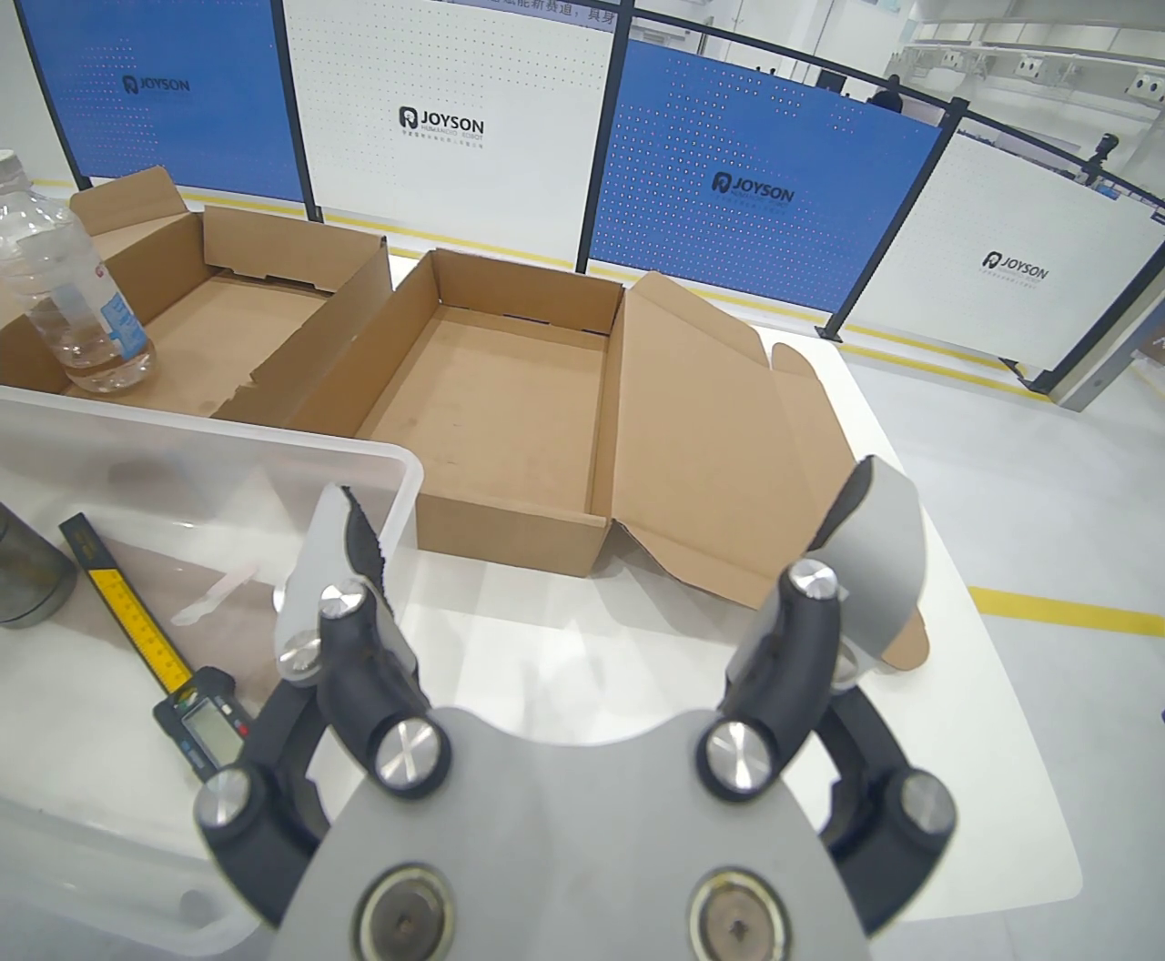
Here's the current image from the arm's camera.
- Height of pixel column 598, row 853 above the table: 21.2 centimetres
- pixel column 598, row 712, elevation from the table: 0.0 centimetres
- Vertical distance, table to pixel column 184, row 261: 2.8 centimetres
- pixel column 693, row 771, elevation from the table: 21.2 centimetres
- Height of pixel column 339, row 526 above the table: 19.3 centimetres
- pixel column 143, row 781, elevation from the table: 0.0 centimetres
